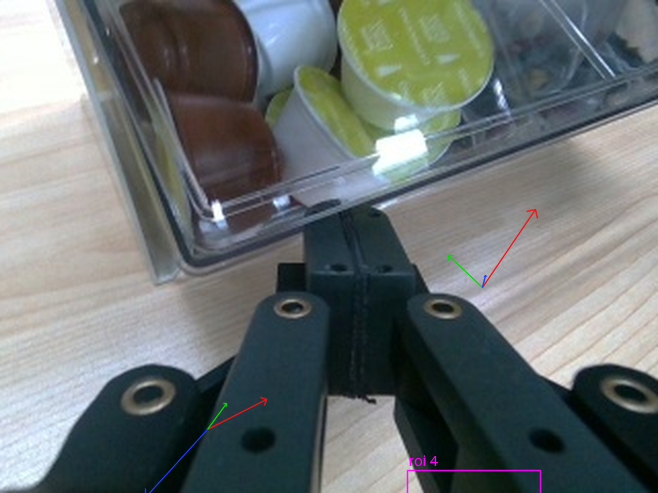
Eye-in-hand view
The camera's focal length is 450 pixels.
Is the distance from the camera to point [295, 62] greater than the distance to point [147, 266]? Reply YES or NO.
NO
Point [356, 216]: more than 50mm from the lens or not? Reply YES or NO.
YES
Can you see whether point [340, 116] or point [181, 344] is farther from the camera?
point [181, 344]
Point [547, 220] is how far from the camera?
approx. 242mm
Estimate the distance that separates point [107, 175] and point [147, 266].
approx. 57mm
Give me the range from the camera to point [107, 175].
approx. 210mm
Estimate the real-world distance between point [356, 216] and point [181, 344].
approx. 91mm
